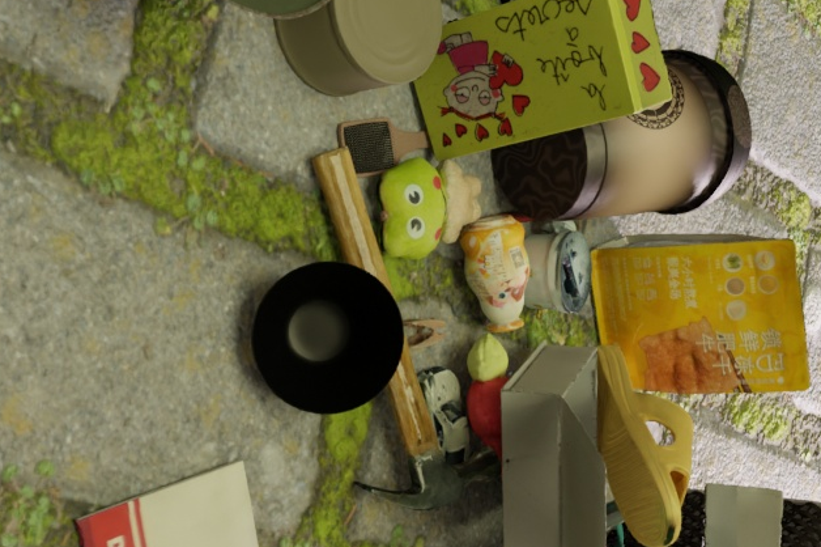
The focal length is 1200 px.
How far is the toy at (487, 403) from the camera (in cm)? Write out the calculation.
Edges: (491, 333), (482, 444)
Physical span across the view ~ 10.7 cm
Apparent span = sqrt((491 - 482)**2 + (444 - 333)**2) = 111 px
Distance = focal length * physical span / apparent span = 1200 * 10.7 / 111 = 115.7 cm
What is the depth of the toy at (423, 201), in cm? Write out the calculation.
Edges: (421, 156), (421, 259)
Physical span across the view ~ 9.4 cm
Apparent span = 259 - 156 = 103 px
Distance = focal length * physical span / apparent span = 1200 * 9.4 / 103 = 109.5 cm
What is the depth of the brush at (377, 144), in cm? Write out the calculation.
Edges: (338, 145), (425, 133)
Physical span across the view ~ 7.9 cm
Apparent span = sqrt((425 - 338)**2 + (145 - 133)**2) = 88 px
Distance = focal length * physical span / apparent span = 1200 * 7.9 / 88 = 107.7 cm
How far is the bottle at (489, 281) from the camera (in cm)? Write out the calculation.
Edges: (489, 216), (509, 332)
Physical span across the view ~ 11.2 cm
Apparent span = sqrt((509 - 489)**2 + (332 - 216)**2) = 118 px
Distance = focal length * physical span / apparent span = 1200 * 11.2 / 118 = 113.9 cm
